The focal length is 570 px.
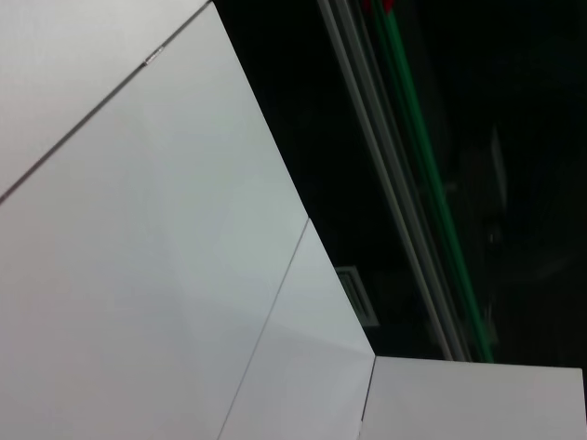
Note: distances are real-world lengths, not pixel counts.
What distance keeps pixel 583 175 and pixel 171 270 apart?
8.188 feet

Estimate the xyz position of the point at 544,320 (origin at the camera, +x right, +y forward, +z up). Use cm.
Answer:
(147.1, 337.0, -59.0)

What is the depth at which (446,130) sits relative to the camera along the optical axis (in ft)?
8.803

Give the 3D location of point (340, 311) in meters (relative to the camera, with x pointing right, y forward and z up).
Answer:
(0.093, 1.137, -0.183)

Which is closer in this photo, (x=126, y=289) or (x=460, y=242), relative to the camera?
(x=126, y=289)

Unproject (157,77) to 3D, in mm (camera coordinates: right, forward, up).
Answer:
(-169, 707, 177)

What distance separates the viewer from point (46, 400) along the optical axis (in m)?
0.516

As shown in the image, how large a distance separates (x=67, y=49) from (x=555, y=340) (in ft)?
11.457

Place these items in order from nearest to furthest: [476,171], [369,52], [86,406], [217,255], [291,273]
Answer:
1. [86,406]
2. [217,255]
3. [291,273]
4. [369,52]
5. [476,171]

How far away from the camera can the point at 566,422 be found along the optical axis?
1.020 meters

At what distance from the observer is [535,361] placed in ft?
11.846

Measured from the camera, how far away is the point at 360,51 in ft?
7.404

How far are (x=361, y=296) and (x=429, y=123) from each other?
1.270 metres

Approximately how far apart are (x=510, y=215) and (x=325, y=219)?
95.0 cm

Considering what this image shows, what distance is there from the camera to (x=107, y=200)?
24.10 inches

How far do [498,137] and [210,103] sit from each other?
7.068 feet

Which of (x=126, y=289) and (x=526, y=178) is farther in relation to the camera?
(x=526, y=178)

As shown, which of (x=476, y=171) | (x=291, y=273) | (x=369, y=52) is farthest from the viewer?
(x=476, y=171)

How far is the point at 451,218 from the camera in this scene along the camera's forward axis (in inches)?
113.15

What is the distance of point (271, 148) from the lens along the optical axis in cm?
95.8

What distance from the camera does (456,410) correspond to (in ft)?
3.622

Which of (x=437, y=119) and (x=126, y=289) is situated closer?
(x=126, y=289)

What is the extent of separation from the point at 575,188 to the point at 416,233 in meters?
0.766
